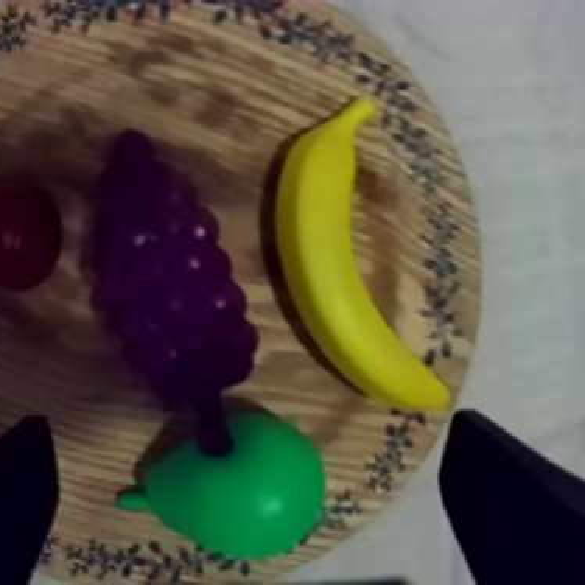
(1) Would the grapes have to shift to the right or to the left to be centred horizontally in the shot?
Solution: Right
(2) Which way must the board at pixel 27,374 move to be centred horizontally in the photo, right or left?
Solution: Right
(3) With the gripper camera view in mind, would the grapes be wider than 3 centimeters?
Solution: Yep
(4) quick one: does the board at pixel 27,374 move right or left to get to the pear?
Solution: Right
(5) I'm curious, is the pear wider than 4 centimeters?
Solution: Yep
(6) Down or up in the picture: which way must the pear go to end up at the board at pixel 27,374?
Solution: Up
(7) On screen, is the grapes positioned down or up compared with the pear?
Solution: Up
